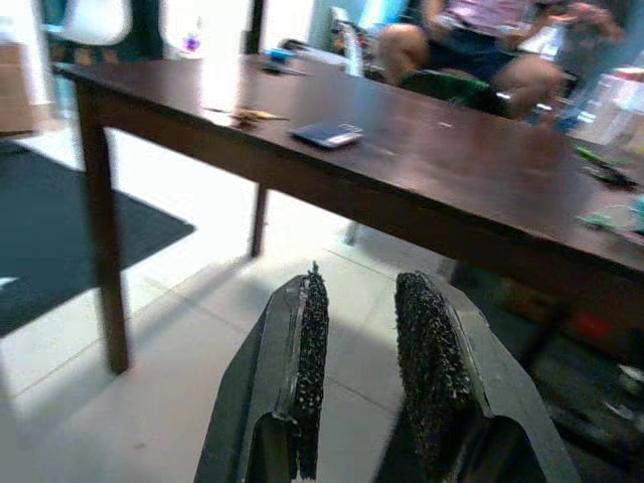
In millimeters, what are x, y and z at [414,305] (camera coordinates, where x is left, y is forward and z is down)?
(-21, 96, 16)

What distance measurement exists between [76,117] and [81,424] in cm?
62.0

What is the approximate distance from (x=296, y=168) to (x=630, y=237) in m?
0.399

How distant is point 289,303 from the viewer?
0.293ft

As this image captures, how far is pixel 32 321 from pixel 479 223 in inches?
43.65

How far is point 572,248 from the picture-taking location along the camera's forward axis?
0.422 meters

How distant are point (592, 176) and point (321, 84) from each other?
602 millimetres

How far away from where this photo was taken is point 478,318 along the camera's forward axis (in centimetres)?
8.3

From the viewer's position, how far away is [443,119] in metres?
0.908

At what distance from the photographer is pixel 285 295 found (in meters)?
0.092

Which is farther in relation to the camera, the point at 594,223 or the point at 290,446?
the point at 594,223

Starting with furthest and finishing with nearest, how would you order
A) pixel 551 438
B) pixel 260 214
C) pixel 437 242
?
pixel 260 214 > pixel 437 242 > pixel 551 438

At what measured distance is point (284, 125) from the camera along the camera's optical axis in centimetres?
60.7

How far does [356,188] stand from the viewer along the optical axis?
19.40 inches

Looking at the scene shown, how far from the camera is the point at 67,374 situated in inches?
36.56

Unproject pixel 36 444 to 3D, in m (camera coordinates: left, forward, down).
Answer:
(0.554, 0.792, 0.403)

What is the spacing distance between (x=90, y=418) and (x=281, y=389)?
0.988 meters

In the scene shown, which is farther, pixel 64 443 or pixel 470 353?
pixel 64 443

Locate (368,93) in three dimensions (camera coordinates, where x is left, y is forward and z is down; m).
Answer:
(-0.112, 0.993, -0.348)

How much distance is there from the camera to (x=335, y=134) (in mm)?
609

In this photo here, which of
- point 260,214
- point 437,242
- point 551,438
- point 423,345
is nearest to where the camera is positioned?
point 551,438

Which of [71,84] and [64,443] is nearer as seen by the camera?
[71,84]

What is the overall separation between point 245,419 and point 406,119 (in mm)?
834
